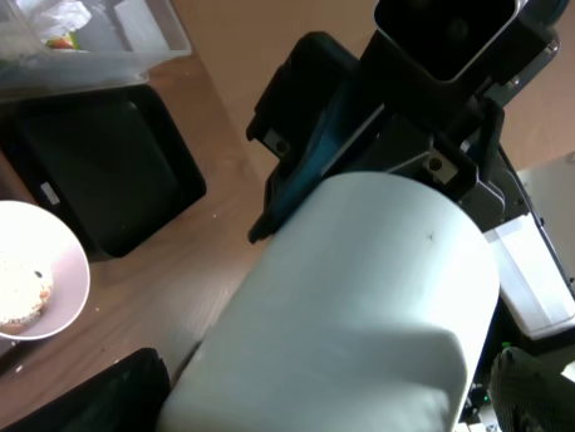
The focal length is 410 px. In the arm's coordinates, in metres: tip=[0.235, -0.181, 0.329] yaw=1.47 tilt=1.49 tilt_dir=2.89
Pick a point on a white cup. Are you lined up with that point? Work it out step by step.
White cup: pixel (8, 226)
Spot straight below the gripper: (320, 370)
Error right in the picture ≈ -0.008 m
Error up in the picture ≈ 0.230 m
Picture right, in the arm's axes = (cos(yaw), sin(yaw)) = (cos(1.47), sin(1.47)) = (0.101, 0.995)
Picture up, in the arm's axes = (-sin(yaw), cos(yaw)) = (-0.995, 0.101)
Move = error right × picture right + error up × picture up = -0.008 × (0.101, 0.995) + 0.230 × (-0.995, 0.101) = (-0.230, 0.015) m
Goal = tip + move = (0.235, -0.181) + (-0.230, 0.015) = (0.005, -0.166) m
Length of the move = √((-0.230)² + 0.015²) = 0.230 m
Lined up (within 0.02 m)? 0.230 ≥ 0.02, so no
